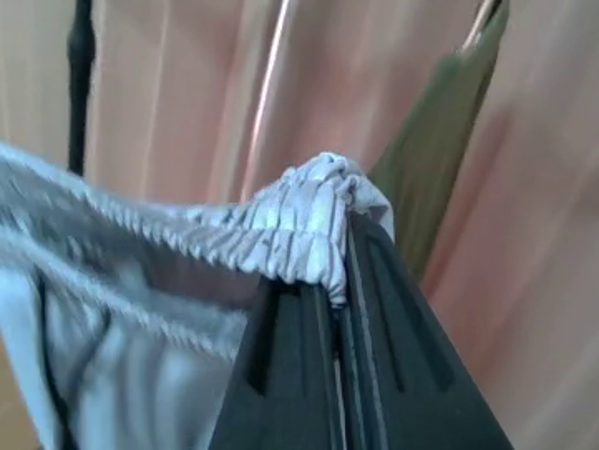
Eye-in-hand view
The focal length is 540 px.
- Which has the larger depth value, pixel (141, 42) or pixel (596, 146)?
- Pixel (141, 42).
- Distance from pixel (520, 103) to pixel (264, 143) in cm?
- About 37 cm.
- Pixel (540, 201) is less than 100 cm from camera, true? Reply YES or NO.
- YES.
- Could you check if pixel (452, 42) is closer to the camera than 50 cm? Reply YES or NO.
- NO.
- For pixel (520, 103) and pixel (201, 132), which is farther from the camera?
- Pixel (201, 132).
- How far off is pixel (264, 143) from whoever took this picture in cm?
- About 85 cm.
